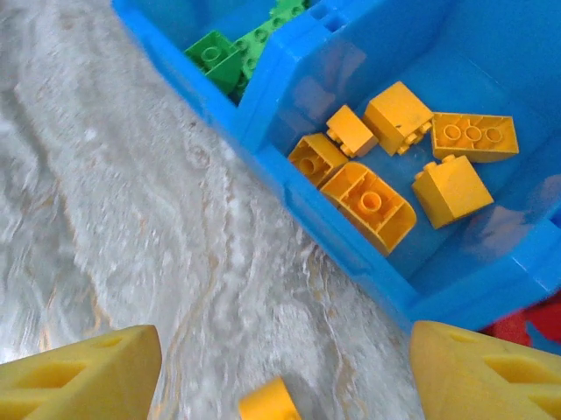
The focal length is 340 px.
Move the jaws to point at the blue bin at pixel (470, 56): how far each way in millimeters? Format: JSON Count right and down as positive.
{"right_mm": 159, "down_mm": -68}
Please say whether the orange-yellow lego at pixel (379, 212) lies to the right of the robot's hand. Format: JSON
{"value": true}
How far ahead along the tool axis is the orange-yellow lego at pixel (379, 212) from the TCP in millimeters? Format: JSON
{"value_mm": 132}
